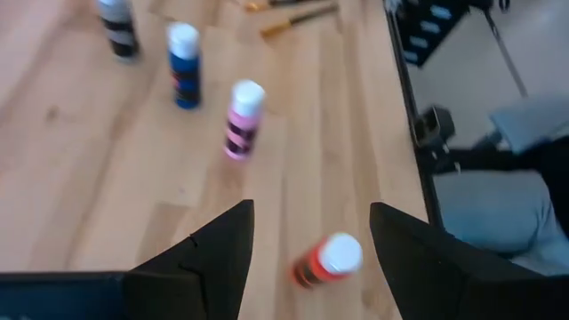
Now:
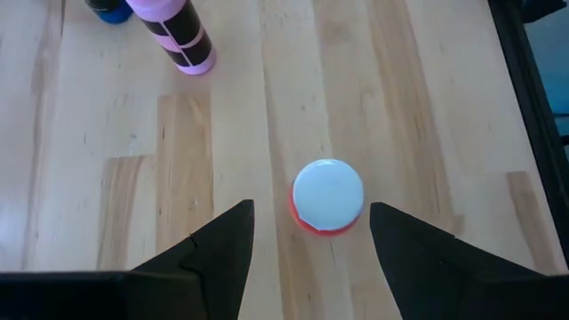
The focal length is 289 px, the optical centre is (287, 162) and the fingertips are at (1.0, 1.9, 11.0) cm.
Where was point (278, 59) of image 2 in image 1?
[294, 165]
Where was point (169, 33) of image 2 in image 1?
[241, 135]
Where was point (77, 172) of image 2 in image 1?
[131, 207]
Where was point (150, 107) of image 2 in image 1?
[199, 173]
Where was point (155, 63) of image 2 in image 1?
[209, 144]
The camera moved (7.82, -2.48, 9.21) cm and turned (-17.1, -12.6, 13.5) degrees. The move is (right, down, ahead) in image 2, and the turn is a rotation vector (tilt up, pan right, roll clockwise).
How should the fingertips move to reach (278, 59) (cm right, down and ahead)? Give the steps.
In image 1: (294, 165)
Lens distortion: small
Without the rotation = (294, 165) rotated by (17.1, 12.6, -13.5) degrees = (350, 66)
Shift in x = 350 − 278 = 72 px
Pixels from centre = 350 − 287 = 63 px
Depth = (focal length × move right − pixels from centre × move ahead) / shift = (289 × 7.82 − 63 × 9.21) / 72 = (2259.98 − 580.23) / 72 = 1679.75 / 72 = 23.3 cm
Right of the camera = (x − centre x) × depth / focal length = (278 − 287) × 23.3 / 289 = -0.7 cm
Down from the camera = (y − centre y) × depth / focal length = (59 − 162) × 23.3 / 289 = -8.3 cm
From the fingertips = (right, down, depth) − fingertips = (-0.7, -8.3, 23.3) − (1.0, 1.9, 11.0) = (-1.7, -10.2, 12.3) cm
Between the fingers? no
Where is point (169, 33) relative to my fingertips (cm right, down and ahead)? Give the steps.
In image 1: (241, 135)
Lens distortion: small
Without the rotation = (241, 135) rotated by (17.1, 12.6, -13.5) degrees = (288, 49)
Shift in x = 288 − 169 = 119 px
Pixels from centre = 288 − 287 = 1 px
Depth = (focal length × move right − pixels from centre × move ahead) / shift = (289 × 7.82 − 1 × 9.21) / 119 = (2259.98 − 9.21) / 119 = 2250.77 / 119 = 18.9 cm
Right of the camera ≈ -7.8 cm
Down from the camera ≈ -8.6 cm
From the fingertips = (right, down, depth) − fingertips = (-7.8, -8.6, 18.9) − (1.0, 1.9, 11.0) = (-8.8, -10.5, 7.9) cm
Between the fingers? no
